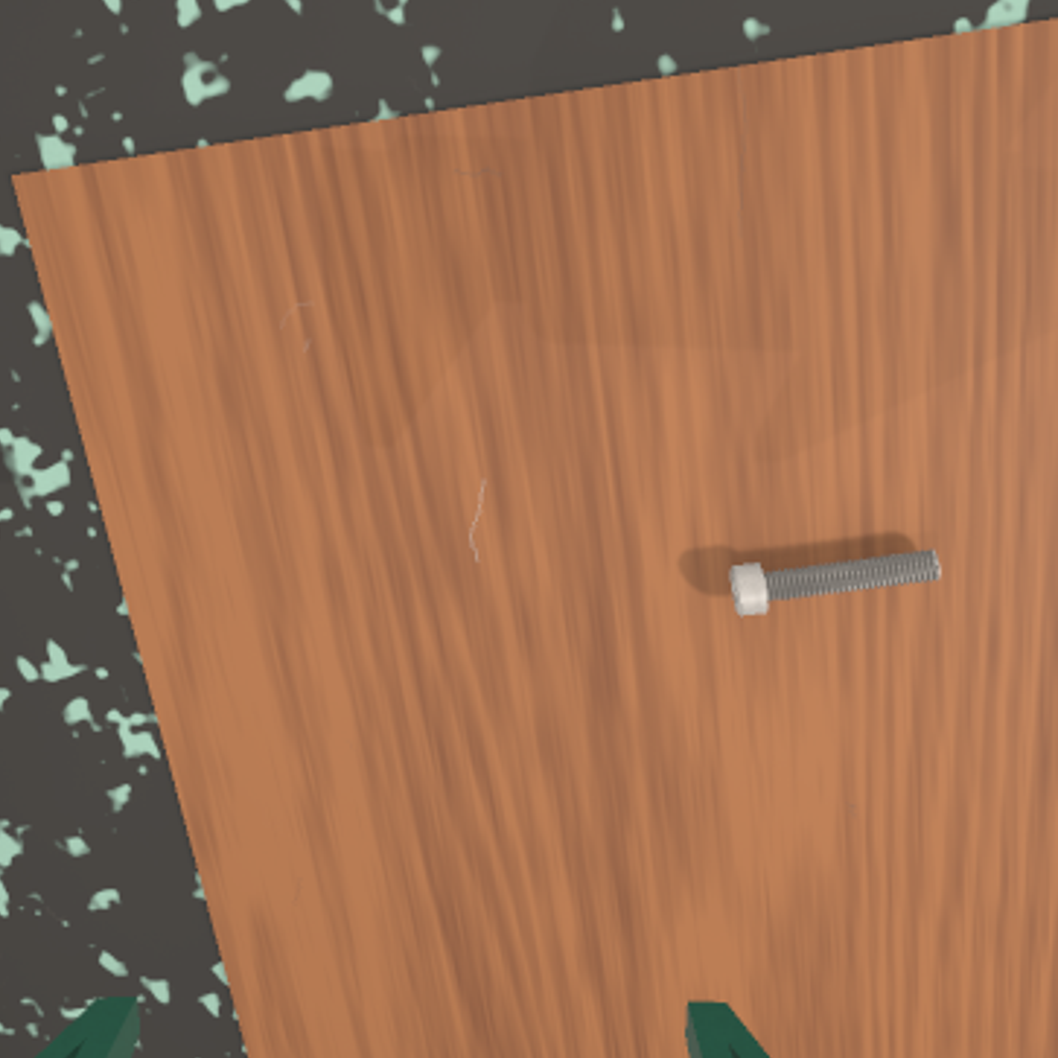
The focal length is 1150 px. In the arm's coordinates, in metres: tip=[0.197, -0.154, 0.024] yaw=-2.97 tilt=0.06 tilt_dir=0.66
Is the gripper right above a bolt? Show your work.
Bolt: at (829, 578)
Spot straight below the gripper: (474, 638)
Offset right in the picture ≈ 0.066 m
Offset up in the picture ≈ 0.018 m
Picture right, in the arm's axes = (cos(yaw), sin(yaw)) = (cos(-2.97), sin(-2.97)) = (-0.985, -0.171)
Picture up, in the arm's axes = (-sin(yaw), cos(yaw)) = (0.171, -0.985)
Move = offset right * picture right + offset up * picture up = 0.066 * (-0.985, -0.171) + 0.018 * (0.171, -0.985) = (-0.062, -0.029) m
Goal = tip + move = (0.197, -0.154) + (-0.062, -0.029) = (0.135, -0.183) m
Distance to move = sqrt((-0.062)^2 + (-0.029)^2) = 0.068 m
Lined up (within 0.02 m)? 0.068 >= 0.02, so no
